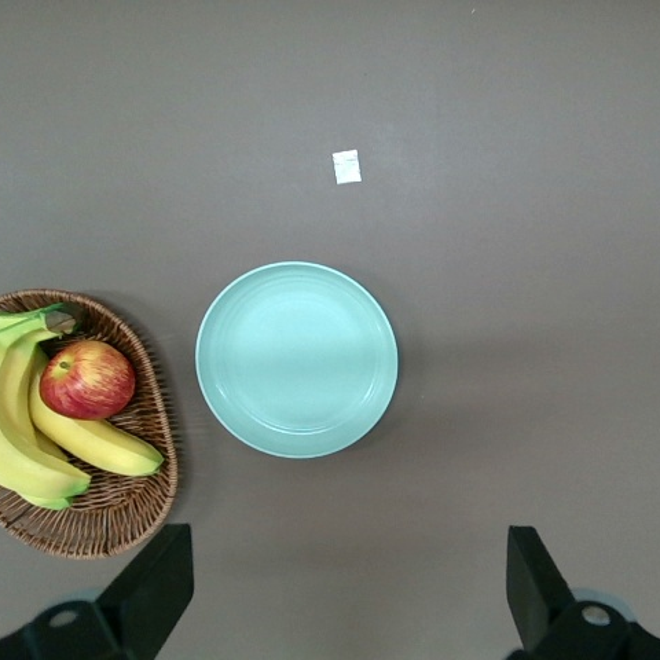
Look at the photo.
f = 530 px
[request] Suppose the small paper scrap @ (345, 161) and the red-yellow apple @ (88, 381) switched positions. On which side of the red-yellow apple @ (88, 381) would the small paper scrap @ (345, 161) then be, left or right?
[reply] left
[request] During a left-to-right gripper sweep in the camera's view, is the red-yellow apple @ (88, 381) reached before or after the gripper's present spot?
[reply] before
